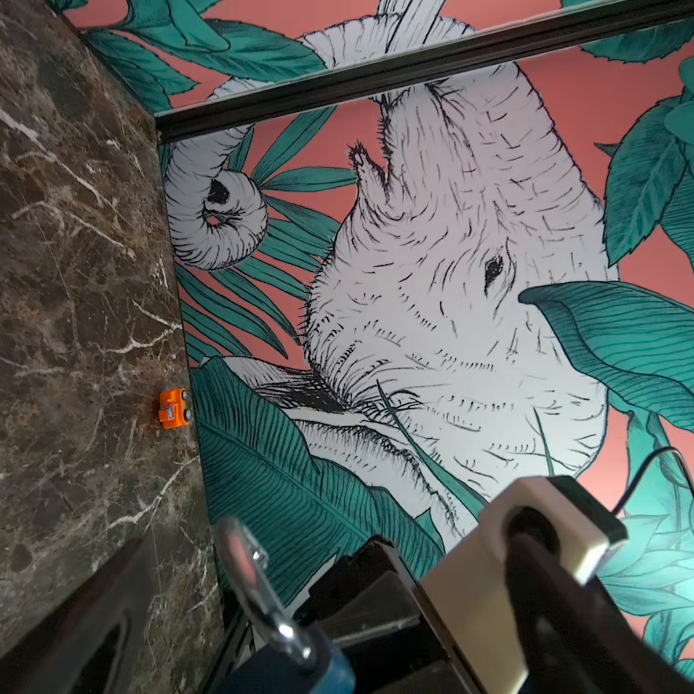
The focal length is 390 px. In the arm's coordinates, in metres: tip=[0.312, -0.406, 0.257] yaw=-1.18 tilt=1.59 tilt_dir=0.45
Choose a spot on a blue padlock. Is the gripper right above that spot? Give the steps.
Blue padlock: at (299, 663)
Where the gripper would land: left of the picture
Gap right in the picture ≈ 0.019 m
Gap up in the picture ≈ -0.009 m
Picture right, in the arm's axes = (cos(yaw), sin(yaw)) = (cos(-1.18), sin(-1.18)) = (0.381, -0.925)
Picture up, in the arm's axes = (-sin(yaw), cos(yaw)) = (0.925, 0.381)
Move = gap right × picture right + gap up × picture up = 0.019 × (0.381, -0.925) + (-0.009) × (0.925, 0.381) = (-0.001, -0.021) m
Goal = tip + move = (0.312, -0.406) + (-0.001, -0.021) = (0.311, -0.427) m
Length of the move = √((-0.001)² + (-0.021)²) = 0.021 m
Lined up (within 0.02 m)? 0.021 ≥ 0.02, so no
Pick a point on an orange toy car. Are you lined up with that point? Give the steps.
Orange toy car: at (176, 415)
Where the gripper would land: left of the picture
Gap right in the picture ≈ 0.138 m
Gap up in the picture ≈ 0.328 m
Picture right, in the arm's axes = (cos(yaw), sin(yaw)) = (cos(-1.18), sin(-1.18)) = (0.381, -0.925)
Picture up, in the arm's axes = (-sin(yaw), cos(yaw)) = (0.925, 0.381)
Move = gap right × picture right + gap up × picture up = 0.138 × (0.381, -0.925) + 0.328 × (0.925, 0.381) = (0.356, -0.003) m
Goal = tip + move = (0.312, -0.406) + (0.356, -0.003) = (0.668, -0.409) m
Length of the move = √(0.356² + (-0.003)²) = 0.356 m
Lined up (within 0.02 m)? 0.356 ≥ 0.02, so no
